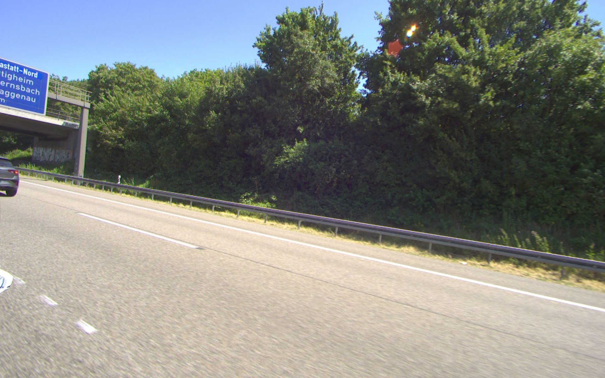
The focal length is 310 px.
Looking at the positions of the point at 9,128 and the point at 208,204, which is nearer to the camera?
the point at 208,204

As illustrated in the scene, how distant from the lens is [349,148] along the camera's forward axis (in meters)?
19.7

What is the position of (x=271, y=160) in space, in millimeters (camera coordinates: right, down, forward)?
(-2255, -2426, 21364)

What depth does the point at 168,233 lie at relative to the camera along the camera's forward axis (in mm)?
8960

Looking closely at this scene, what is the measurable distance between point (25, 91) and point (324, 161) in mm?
24779

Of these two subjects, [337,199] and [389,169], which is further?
[337,199]

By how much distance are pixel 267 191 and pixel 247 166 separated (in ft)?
9.80

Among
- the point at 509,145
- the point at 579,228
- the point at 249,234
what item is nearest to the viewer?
the point at 249,234

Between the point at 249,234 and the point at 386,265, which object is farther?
the point at 249,234

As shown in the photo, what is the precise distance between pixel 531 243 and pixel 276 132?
1547cm

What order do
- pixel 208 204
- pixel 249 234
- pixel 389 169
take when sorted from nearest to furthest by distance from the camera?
pixel 249 234
pixel 389 169
pixel 208 204

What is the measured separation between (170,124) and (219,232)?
20.3m

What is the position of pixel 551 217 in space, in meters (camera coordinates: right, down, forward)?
(10.72, 0.83, 13.43)

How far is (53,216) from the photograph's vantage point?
933cm

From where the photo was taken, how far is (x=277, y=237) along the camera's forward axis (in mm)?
11062

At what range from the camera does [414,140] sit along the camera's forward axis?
54.6 feet

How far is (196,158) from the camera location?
27.0 m

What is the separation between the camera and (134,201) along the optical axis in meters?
18.6

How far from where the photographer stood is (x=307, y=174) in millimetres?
19874

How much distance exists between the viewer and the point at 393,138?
17.4 meters

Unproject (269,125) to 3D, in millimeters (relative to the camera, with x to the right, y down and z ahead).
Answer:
(-2447, -4909, 22022)

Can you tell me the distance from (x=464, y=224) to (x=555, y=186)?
401 cm

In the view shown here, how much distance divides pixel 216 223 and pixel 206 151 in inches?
565
